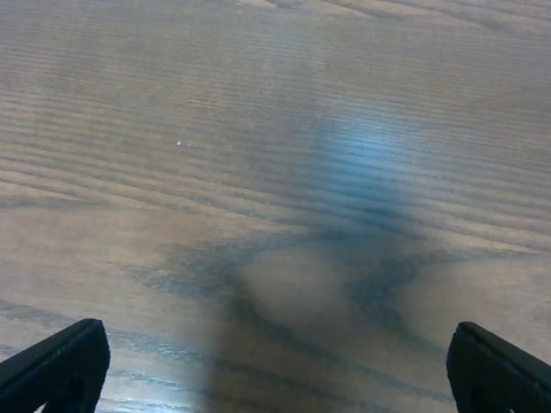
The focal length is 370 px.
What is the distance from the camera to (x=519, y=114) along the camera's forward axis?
0.250m

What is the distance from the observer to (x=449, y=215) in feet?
0.720

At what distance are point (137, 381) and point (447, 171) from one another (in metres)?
0.211

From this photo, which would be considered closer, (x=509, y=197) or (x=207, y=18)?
(x=509, y=197)

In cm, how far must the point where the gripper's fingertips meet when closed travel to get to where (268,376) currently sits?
10.1

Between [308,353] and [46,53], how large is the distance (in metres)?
0.275

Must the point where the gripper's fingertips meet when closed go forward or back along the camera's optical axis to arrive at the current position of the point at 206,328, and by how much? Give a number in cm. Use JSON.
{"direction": "forward", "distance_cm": 9.7}

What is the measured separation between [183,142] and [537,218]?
0.723 feet

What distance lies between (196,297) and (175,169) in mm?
81

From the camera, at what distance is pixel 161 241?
0.211 m

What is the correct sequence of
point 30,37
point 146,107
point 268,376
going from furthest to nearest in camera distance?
point 30,37, point 146,107, point 268,376

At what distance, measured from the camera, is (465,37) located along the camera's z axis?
280 millimetres

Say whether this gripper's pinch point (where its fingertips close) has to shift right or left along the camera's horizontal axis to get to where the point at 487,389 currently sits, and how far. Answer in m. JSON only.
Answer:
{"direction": "right", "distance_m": 0.046}

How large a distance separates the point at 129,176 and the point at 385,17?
0.737 feet

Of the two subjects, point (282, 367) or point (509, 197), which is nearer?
point (282, 367)

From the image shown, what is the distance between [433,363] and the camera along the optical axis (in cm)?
18.6

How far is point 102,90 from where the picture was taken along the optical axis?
0.839 ft

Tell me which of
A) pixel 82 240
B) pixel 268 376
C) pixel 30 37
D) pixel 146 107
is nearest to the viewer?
pixel 268 376

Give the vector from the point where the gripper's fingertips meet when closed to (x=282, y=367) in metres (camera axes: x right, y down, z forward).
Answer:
(0.005, 0.046, 0.090)

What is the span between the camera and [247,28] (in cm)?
28.2

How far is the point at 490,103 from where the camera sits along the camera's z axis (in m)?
0.254

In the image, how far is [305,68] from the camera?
0.265m

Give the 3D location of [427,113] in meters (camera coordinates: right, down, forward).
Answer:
(0.102, -0.063, 0.250)

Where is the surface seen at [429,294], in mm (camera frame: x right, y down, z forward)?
(83, 47, 200)

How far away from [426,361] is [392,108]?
0.158 meters

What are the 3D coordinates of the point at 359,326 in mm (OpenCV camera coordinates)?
(44, 62, 193)
